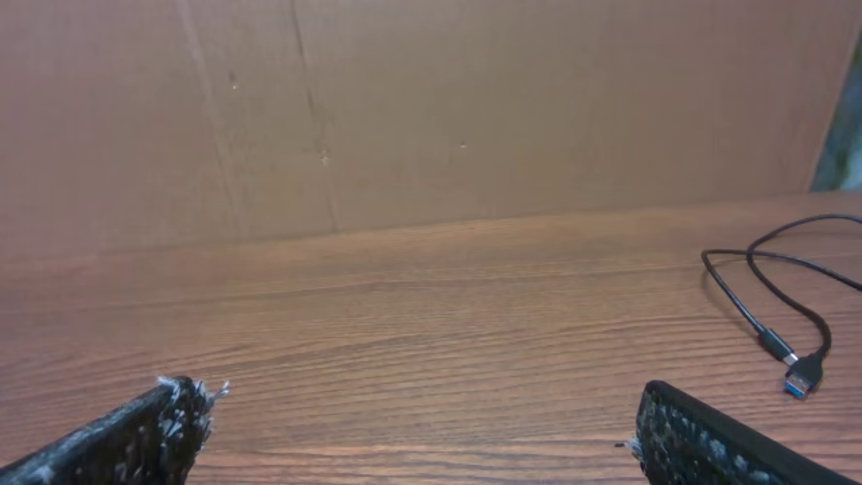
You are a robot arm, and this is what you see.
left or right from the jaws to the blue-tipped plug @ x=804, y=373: right
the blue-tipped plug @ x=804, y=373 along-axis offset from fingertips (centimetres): 16.8
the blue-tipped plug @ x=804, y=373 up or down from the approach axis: down
